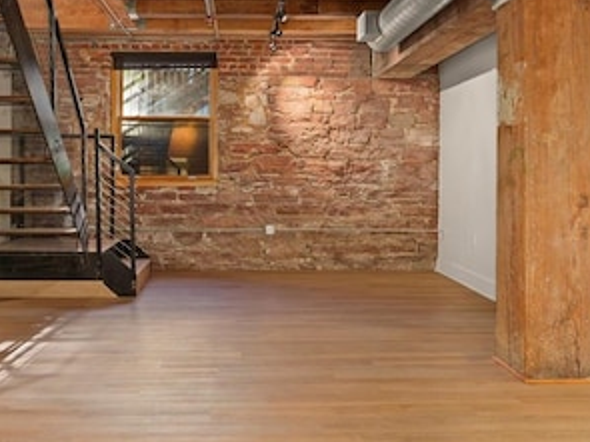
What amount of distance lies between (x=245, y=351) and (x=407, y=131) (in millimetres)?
3796

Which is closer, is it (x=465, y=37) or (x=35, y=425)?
(x=35, y=425)

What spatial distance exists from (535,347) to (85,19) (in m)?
4.71

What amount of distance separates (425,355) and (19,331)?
2711 mm

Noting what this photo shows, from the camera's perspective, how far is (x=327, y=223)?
6.90 meters

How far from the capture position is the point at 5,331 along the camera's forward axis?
433 centimetres

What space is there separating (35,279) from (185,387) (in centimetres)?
279

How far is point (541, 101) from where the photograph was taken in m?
3.36

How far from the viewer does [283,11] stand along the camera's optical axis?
530cm

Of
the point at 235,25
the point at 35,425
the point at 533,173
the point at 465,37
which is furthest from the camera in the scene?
the point at 235,25

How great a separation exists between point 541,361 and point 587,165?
1.05 meters

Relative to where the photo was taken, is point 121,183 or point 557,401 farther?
point 121,183

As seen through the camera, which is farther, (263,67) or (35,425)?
(263,67)

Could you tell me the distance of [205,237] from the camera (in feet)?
22.4

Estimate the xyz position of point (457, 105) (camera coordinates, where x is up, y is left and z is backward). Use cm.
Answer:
(118, -161, -641)

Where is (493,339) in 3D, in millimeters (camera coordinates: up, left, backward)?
(-763, -1292, -4362)

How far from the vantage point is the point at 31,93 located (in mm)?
3877

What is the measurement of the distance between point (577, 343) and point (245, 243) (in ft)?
13.0

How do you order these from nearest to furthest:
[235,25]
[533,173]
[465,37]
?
[533,173], [465,37], [235,25]

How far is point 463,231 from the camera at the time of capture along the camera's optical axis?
6352 mm

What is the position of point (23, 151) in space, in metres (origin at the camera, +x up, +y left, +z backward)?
(0.75, 2.91, -6.53)

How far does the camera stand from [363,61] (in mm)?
6794

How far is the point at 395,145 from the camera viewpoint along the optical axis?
6.93 m
